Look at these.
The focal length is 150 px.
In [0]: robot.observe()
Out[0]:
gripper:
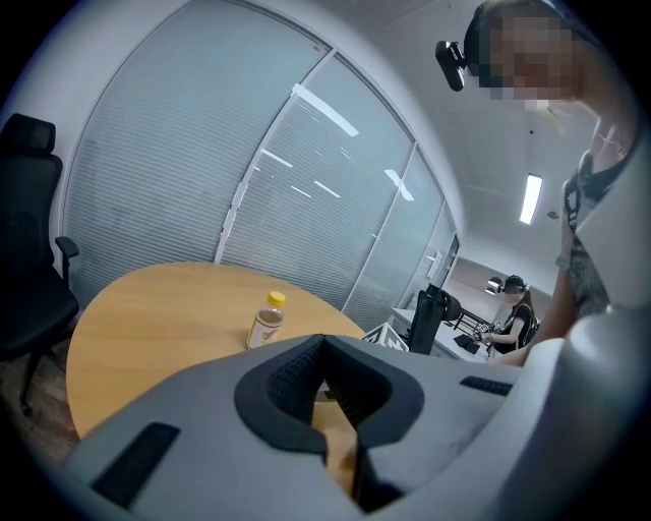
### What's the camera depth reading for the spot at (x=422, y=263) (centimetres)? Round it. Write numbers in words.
Two hundred centimetres.

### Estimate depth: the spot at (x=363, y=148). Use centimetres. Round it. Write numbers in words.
Ninety-seven centimetres.

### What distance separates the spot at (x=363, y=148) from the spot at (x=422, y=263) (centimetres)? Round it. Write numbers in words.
One hundred seventy-six centimetres.

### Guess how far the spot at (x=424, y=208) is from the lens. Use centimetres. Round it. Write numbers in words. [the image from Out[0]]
One hundred fifty-nine centimetres.

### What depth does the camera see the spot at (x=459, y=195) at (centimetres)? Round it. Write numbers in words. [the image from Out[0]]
Two hundred seven centimetres.

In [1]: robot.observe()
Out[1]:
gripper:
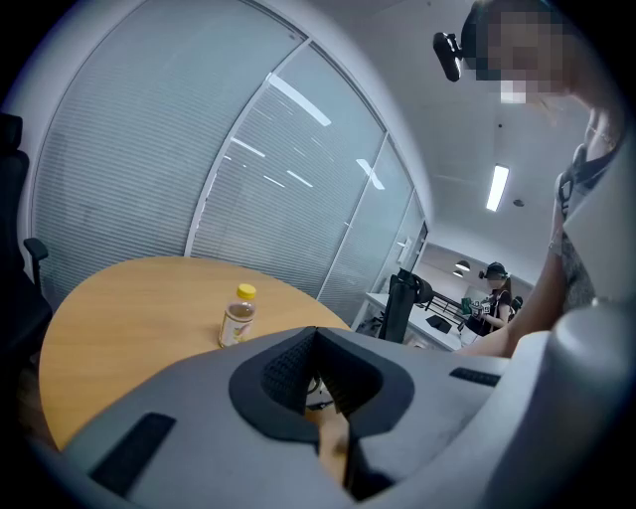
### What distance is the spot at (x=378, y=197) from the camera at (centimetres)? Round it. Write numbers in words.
One hundred forty-seven centimetres.

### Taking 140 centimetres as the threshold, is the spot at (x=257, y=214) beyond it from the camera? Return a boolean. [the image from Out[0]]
False

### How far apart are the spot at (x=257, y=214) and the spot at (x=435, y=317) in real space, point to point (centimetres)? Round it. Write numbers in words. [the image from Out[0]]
One hundred twenty-one centimetres.

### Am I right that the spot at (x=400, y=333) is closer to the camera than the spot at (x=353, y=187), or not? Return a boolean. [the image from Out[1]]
True

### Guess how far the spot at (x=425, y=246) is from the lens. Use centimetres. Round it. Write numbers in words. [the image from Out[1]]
Three hundred forty-three centimetres.

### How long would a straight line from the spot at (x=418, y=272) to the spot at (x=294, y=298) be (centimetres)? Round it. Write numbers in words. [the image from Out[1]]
Four hundred seventy-one centimetres.

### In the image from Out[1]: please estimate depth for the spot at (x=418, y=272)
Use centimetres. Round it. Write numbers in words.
Four hundred thirteen centimetres.

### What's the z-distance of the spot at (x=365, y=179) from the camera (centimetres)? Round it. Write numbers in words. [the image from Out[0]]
One hundred seven centimetres.

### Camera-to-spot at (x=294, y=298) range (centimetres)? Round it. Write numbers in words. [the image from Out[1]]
Seventy-five centimetres.

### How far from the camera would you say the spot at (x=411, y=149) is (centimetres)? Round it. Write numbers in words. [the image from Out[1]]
One hundred sixty centimetres.

